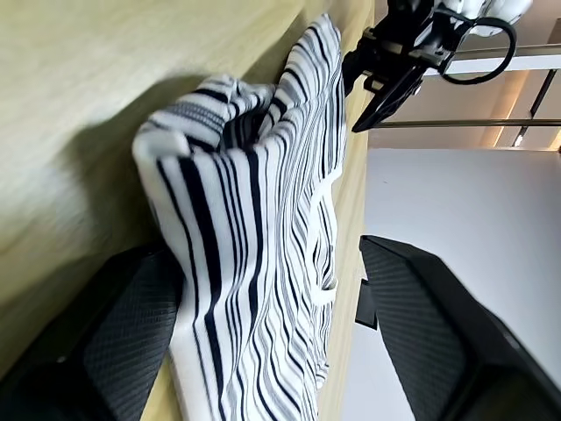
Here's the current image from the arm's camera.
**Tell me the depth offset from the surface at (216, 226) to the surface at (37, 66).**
-2.8 cm

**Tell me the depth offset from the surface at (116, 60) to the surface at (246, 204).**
2.1 cm

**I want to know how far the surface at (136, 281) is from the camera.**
6.5 cm

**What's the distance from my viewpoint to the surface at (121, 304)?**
6.0 cm

